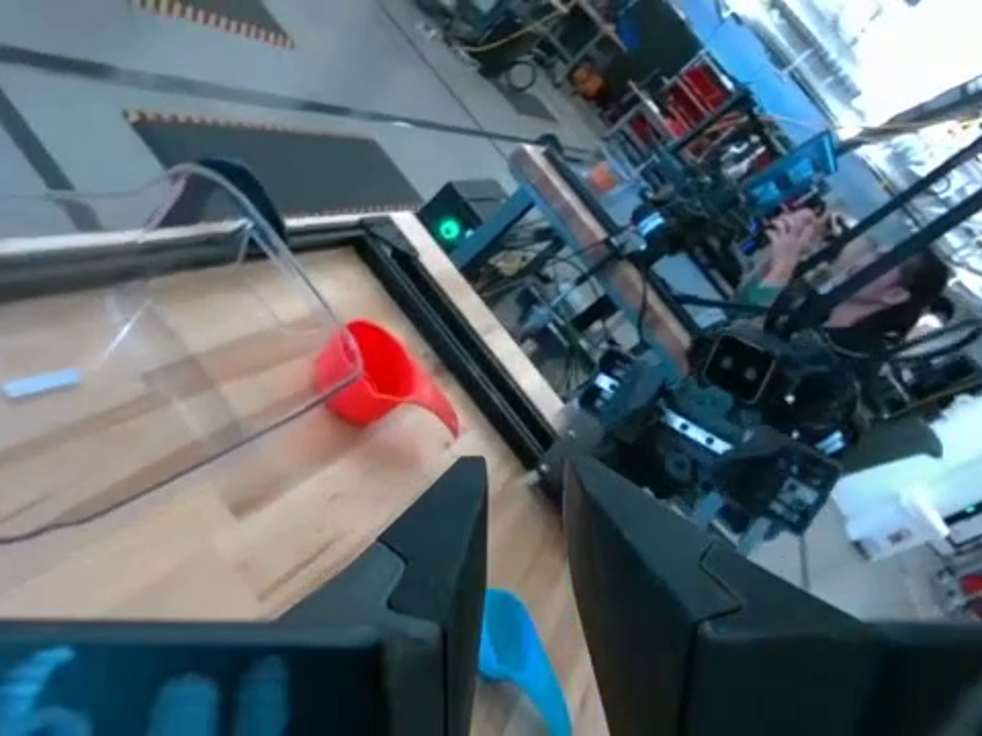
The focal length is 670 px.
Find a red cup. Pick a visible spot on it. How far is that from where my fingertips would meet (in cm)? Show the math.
Where the fingertips would meet: pixel (534, 489), depth ~ 11.0 cm
Red cup: pixel (393, 385), depth ~ 55.9 cm
Forward = object depth - fingertip depth = 55.9 - 11.0 = 44.9 cm
Right of the fingertips ~ -7.7 cm
Down from the fingertips ~ -1.0 cm
Total distance = sqrt(forward**2 + right**2 + down**2) = sqrt(44.9**2 + (-7.7)**2 + (-1.0)**2) = 45.6 cm
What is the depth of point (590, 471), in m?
0.099
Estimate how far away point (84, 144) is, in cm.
182.3
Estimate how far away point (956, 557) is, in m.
4.955
